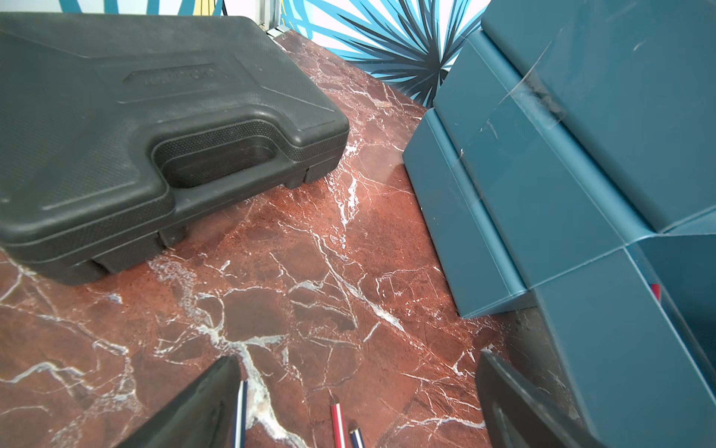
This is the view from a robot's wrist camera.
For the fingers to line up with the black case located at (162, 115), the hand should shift 13 centimetres to the left.
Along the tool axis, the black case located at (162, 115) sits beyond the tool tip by 12 centimetres.
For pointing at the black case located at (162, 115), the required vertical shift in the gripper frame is up.
